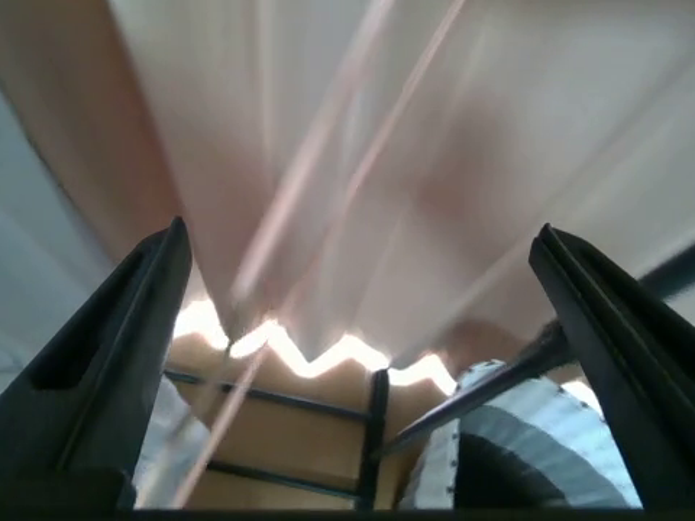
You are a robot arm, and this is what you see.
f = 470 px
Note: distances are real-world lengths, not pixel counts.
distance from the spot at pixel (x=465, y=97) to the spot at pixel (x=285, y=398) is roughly 77.5 cm
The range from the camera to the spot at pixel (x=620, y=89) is 43.4 cm.
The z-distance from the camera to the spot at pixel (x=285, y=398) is 102.4 cm.
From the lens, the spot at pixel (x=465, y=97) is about 45.6 cm away.
